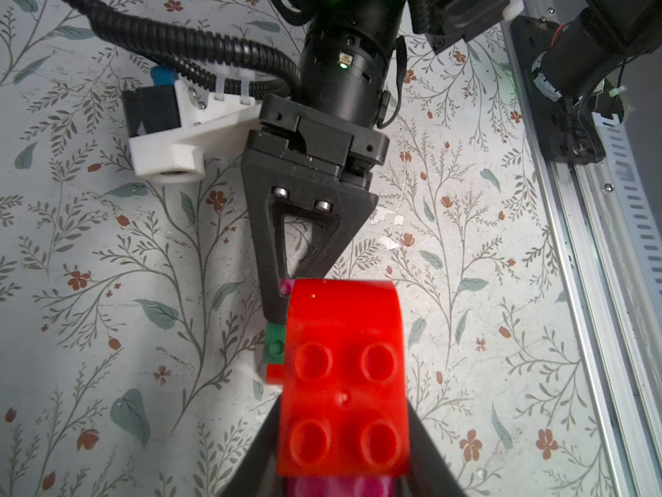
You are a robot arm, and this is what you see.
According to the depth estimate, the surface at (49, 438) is 6.8 inches from the camera.
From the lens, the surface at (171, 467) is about 6.9 inches away.
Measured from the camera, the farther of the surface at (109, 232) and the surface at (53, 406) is the surface at (109, 232).
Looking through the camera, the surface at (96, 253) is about 8.1 inches away.
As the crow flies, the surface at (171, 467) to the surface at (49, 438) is 2.9 inches.
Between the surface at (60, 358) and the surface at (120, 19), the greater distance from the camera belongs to the surface at (60, 358).
